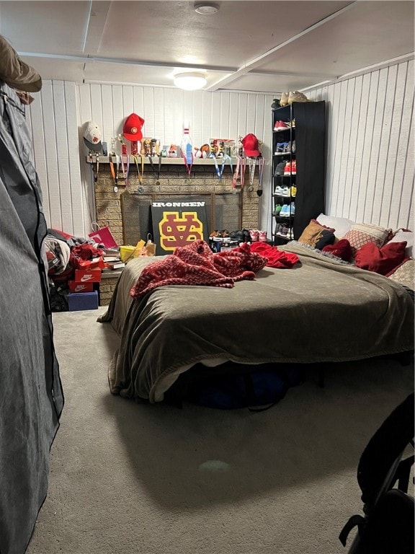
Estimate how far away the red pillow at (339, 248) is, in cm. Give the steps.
Edge pixels: (322, 250), (352, 250)
Physical size: about 27.4 cm
Apparent size = 352 - 322 = 30 px
Focal length: about 430 px
Depth = focal length * physical size / apparent size = 430 * 27.4 / 30 = 392.7 cm
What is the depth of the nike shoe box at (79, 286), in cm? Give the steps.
Edge pixels: (68, 286), (93, 286)
Physical size: about 25.6 cm
Apparent size = 93 - 68 = 25 px
Depth = focal length * physical size / apparent size = 430 * 25.6 / 25 = 440.3 cm
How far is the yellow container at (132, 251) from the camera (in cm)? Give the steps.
Edge pixels: (119, 254), (145, 247)
Physical size: about 30.8 cm
Apparent size = sqrt((145 - 119)^2 + (254 - 247)^2) = 27 px
Depth = focal length * physical size / apparent size = 430 * 30.8 / 27 = 490.5 cm
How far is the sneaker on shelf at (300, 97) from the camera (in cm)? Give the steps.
Edge pixels: (287, 102), (310, 100)
Physical size: about 26.4 cm
Apparent size = sqrt((310 - 287)^2 + (102 - 100)^2) = 23 px
Depth = focal length * physical size / apparent size = 430 * 26.4 / 23 = 493.6 cm
